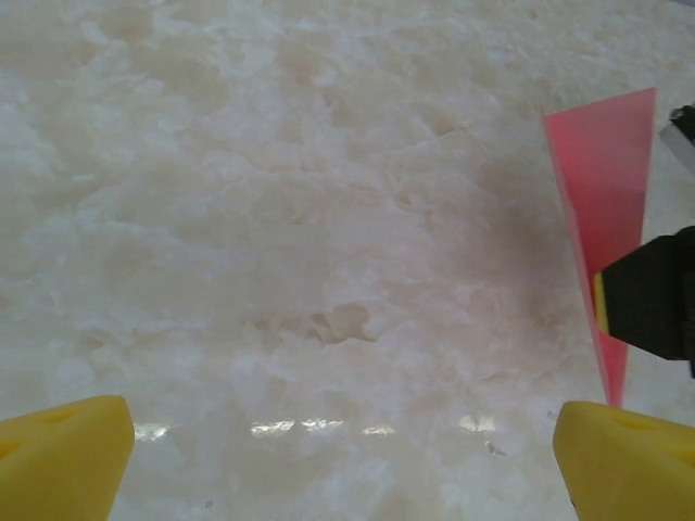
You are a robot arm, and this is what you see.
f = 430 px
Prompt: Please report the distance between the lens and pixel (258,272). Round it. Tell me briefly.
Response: The image puts pixel (258,272) at a depth of 11 in.

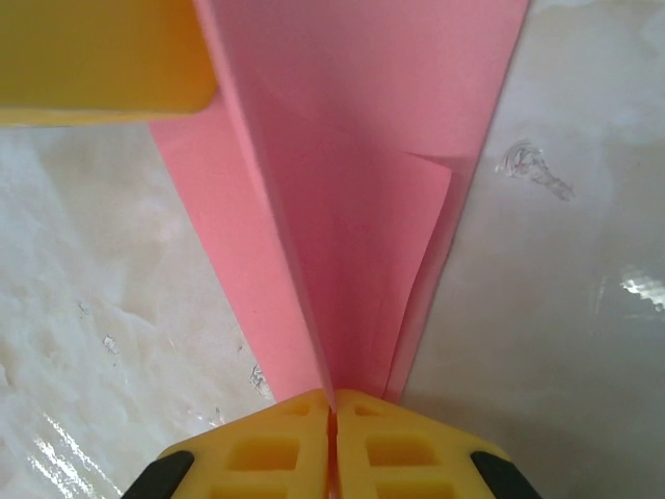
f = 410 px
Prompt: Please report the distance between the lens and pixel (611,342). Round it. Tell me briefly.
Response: The image puts pixel (611,342) at a depth of 3 in.

